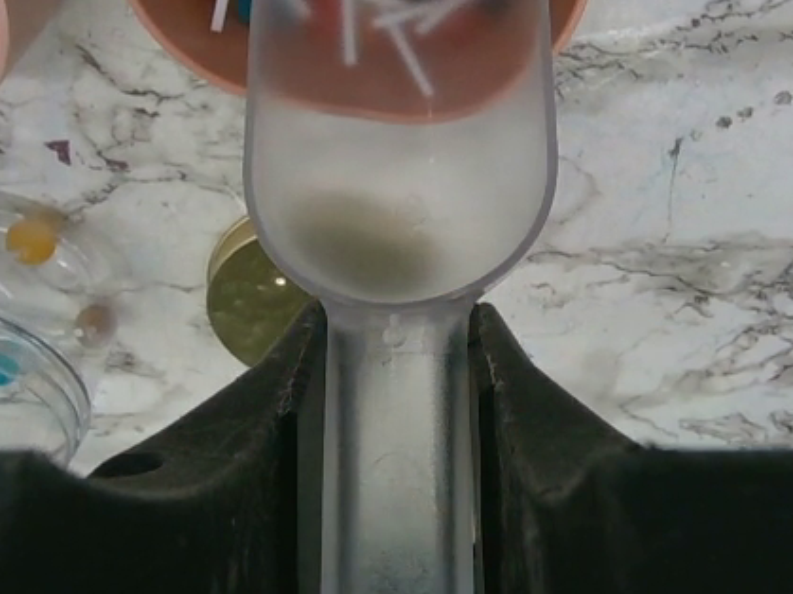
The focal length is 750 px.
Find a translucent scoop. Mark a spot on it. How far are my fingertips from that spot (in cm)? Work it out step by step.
Where the fingertips would meet: at (412, 318), depth ≈ 14.9 cm
Translucent scoop: at (404, 148), depth ≈ 13.0 cm
Forward = object depth − fingertip depth = 13.0 − 14.9 = -1.9 cm
Right of the fingertips ≈ -0.1 cm
Down from the fingertips ≈ -3.2 cm
Total distance = √(forward² + right² + down²) = √((-1.9)² + (-0.1)² + (-3.2)²) = 3.7 cm
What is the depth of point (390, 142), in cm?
13.0
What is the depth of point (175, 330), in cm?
28.0
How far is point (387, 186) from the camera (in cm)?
12.9
